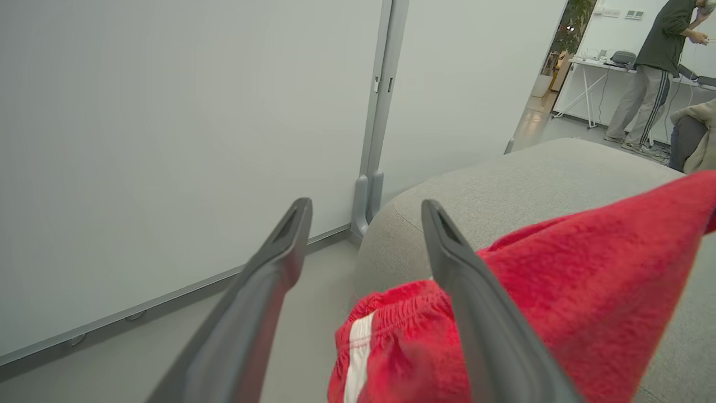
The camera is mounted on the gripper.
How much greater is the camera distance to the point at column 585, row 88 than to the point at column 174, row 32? About 2.5 metres.
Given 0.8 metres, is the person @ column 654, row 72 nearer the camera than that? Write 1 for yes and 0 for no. 0
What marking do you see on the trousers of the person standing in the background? Dark stripes down the side
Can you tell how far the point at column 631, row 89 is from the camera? About 2.3 metres.
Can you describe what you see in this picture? My two grey gripper fingers are near a red piece of fabric with a white stripe, draped by a rounded grey padded seat beside white panels, with people near a white desk in the background.
